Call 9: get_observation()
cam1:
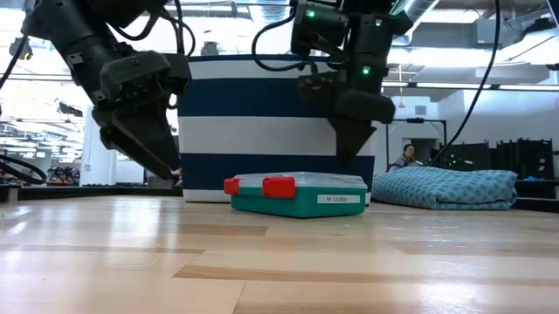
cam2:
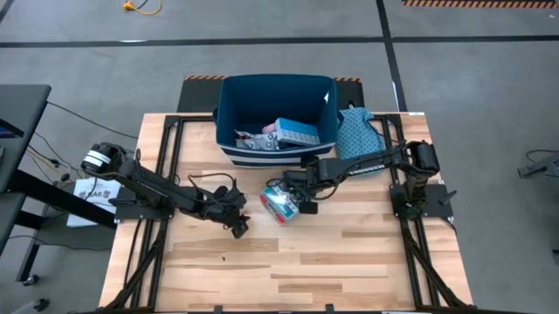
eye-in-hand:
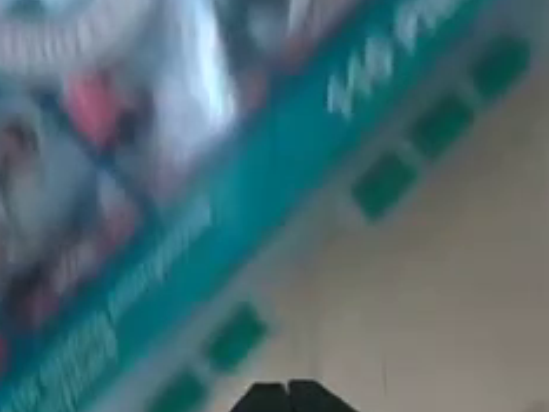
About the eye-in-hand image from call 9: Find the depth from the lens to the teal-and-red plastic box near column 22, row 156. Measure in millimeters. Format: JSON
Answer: {"answer_mm": 125}
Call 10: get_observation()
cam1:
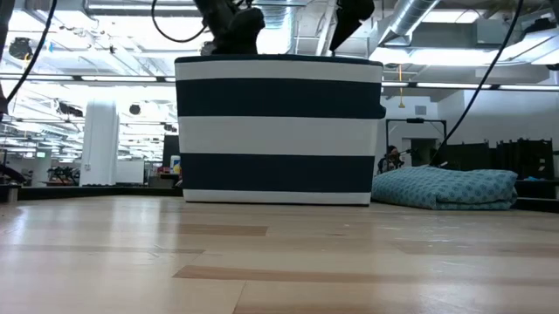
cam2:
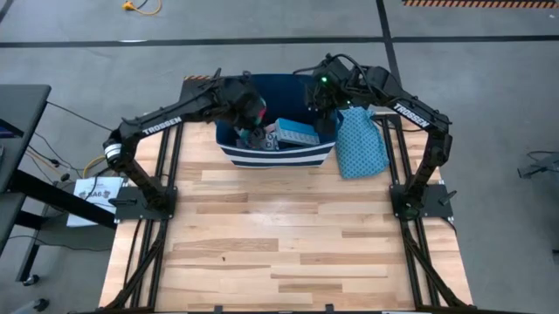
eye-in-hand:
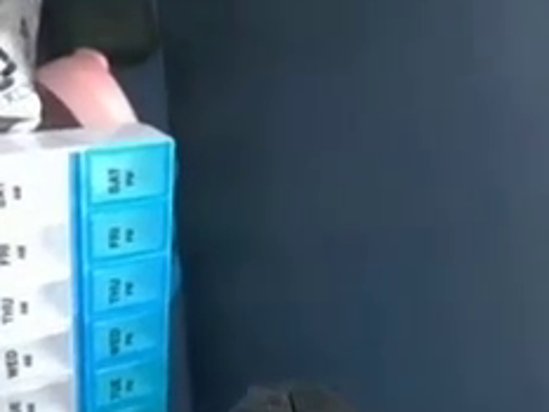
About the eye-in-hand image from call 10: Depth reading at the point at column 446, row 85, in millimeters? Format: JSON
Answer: {"answer_mm": 312}
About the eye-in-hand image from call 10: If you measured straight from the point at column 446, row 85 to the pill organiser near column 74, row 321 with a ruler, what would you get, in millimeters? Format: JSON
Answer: {"answer_mm": 184}
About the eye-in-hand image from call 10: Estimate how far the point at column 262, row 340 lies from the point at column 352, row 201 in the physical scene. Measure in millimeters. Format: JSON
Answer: {"answer_mm": 93}
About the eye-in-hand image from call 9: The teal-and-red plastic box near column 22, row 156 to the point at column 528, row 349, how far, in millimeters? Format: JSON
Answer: {"answer_mm": 125}
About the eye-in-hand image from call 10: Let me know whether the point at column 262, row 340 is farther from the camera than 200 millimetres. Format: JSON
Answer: {"answer": true}
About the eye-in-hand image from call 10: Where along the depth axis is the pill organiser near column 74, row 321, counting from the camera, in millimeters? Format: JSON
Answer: {"answer_mm": 329}
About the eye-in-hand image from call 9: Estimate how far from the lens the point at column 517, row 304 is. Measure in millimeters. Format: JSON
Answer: {"answer_mm": 182}
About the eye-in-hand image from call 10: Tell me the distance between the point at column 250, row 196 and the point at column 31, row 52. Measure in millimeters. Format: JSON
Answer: {"answer_mm": 132}
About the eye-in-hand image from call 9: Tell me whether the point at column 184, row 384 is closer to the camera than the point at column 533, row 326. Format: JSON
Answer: {"answer": true}
